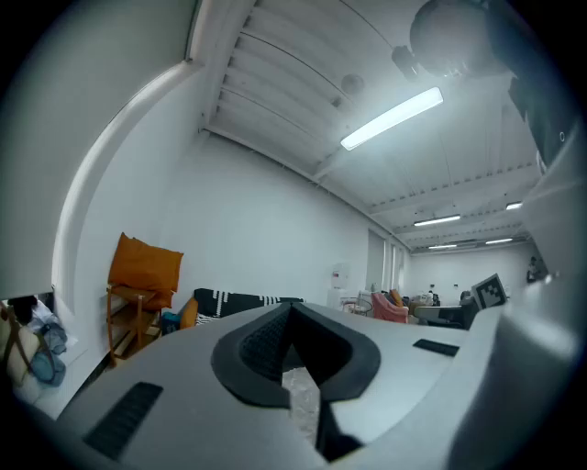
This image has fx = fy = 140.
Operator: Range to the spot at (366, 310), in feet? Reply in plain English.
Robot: Its depth is about 7.3 ft.
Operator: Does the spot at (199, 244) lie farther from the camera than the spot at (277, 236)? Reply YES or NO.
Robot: NO
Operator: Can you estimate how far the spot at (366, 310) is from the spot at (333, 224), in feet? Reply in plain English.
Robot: They're about 5.8 ft apart.
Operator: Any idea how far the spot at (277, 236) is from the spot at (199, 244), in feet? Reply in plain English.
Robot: Looks like 3.3 ft.
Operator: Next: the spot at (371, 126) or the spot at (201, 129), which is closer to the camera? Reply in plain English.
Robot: The nearer one is the spot at (371, 126).
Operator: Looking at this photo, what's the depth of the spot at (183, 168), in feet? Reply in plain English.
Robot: 4.6 ft from the camera.
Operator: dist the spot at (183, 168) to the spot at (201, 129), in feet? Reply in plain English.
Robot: I get 2.0 ft.
